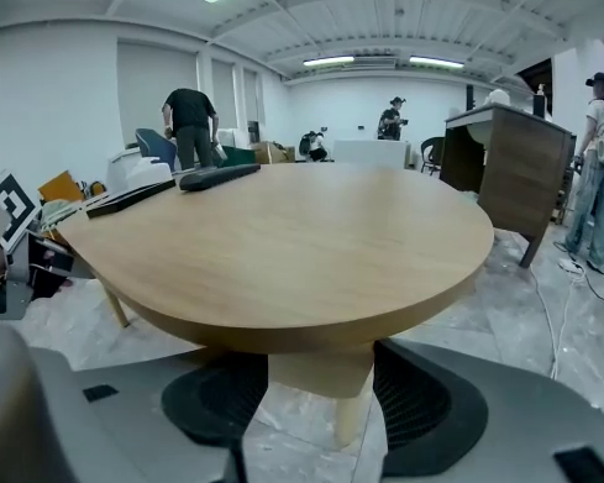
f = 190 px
Input: which one closer to camera, point 363,171 or point 277,84?
Output: Point 363,171.
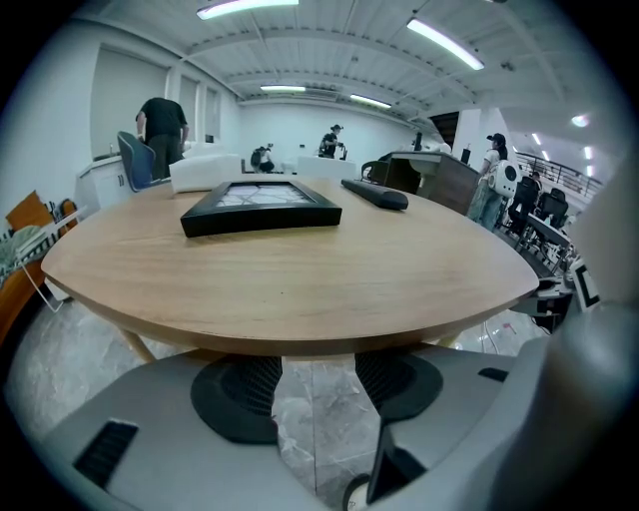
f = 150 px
Input: which one closer to camera, point 303,158 or the dark remote seen at 374,195?
Output: The dark remote seen at 374,195.
